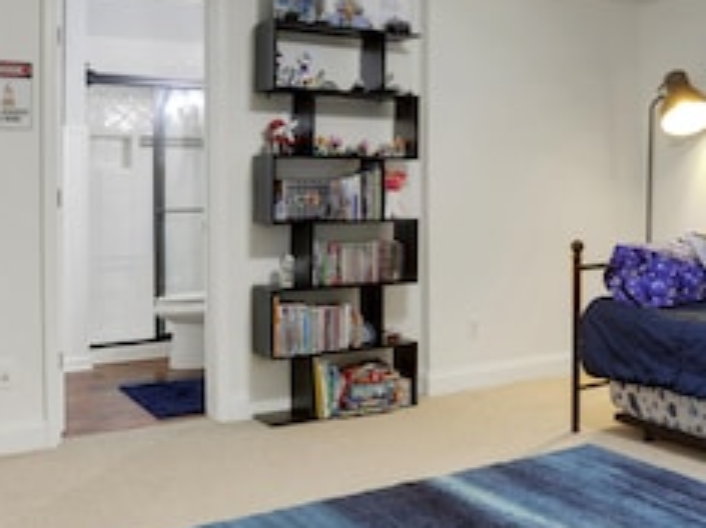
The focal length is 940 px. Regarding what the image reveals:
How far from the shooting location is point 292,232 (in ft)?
15.1

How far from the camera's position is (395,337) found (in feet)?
15.5

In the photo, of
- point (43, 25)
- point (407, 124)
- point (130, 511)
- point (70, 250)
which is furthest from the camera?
point (70, 250)

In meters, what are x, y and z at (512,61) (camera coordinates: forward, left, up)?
(5.09, -0.90, 1.13)

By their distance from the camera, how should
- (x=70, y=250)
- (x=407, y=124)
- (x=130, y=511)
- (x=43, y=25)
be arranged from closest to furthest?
(x=130, y=511)
(x=43, y=25)
(x=407, y=124)
(x=70, y=250)

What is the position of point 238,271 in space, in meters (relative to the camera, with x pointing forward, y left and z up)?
(4.49, 0.51, -0.02)

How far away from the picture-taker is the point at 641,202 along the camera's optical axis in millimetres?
5531

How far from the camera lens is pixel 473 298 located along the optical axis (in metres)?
5.08

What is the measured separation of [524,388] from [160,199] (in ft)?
9.17

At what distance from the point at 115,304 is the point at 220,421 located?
203cm

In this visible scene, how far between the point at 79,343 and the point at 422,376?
233 centimetres

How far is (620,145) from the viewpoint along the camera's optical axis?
5.50 metres

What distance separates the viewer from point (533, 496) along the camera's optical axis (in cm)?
334

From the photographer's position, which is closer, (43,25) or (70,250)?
(43,25)

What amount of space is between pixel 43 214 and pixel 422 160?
1.83 metres

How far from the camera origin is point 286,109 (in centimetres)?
454

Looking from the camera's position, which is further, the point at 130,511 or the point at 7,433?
the point at 7,433

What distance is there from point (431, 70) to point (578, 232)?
4.49ft

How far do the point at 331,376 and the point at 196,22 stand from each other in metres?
2.93

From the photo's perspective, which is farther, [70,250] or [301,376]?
[70,250]

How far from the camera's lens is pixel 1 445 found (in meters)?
4.12

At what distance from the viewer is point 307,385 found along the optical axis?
15.0 ft

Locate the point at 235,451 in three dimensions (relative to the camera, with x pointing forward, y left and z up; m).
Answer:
(4.06, 0.47, -0.77)
